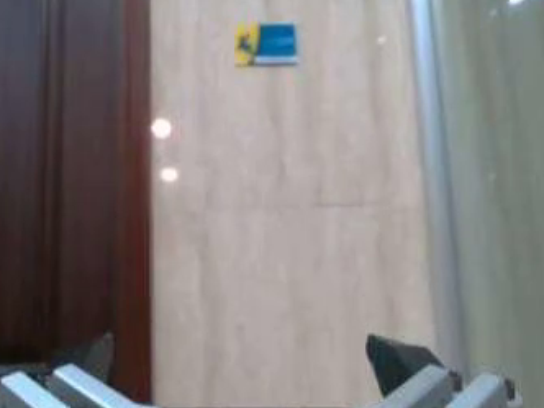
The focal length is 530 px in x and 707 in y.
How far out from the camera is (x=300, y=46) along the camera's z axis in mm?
1049

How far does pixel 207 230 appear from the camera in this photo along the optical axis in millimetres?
960

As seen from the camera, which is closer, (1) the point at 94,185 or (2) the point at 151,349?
(2) the point at 151,349

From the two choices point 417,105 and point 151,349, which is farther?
point 417,105

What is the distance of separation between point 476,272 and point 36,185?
806mm

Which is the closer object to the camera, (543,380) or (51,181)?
(543,380)

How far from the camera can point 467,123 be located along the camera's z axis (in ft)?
3.195

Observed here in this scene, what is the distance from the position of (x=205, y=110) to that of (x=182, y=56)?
0.091m

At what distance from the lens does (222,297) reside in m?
0.945

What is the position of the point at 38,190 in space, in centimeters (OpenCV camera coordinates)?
(-45.6, -1.9, 100.1)

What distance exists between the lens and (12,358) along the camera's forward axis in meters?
0.949

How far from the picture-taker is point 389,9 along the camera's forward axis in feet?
3.622

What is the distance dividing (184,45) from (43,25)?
0.310 metres

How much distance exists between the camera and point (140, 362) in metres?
0.882

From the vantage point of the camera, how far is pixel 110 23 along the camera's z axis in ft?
3.463

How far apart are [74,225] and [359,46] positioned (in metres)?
0.618

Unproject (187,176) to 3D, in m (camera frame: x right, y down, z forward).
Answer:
(-0.156, -0.039, 0.968)

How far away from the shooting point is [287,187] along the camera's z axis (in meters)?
1.001

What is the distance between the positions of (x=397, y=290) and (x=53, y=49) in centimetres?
76.0

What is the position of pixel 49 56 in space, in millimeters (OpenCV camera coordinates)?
(-454, -226, 1041)

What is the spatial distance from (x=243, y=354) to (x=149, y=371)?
0.533 ft
